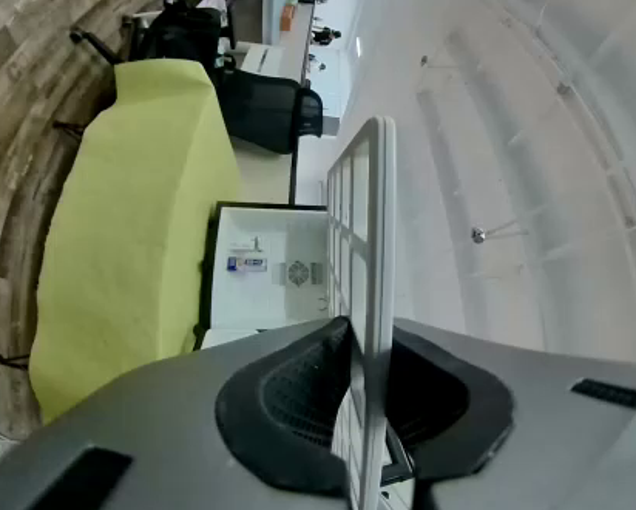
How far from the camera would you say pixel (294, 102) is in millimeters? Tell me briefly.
The camera is 1181 mm from pixel (294, 102).

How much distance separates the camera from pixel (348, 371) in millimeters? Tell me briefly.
It's about 112 mm away.

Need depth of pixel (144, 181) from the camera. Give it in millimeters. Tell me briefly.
I'd estimate 530 mm.

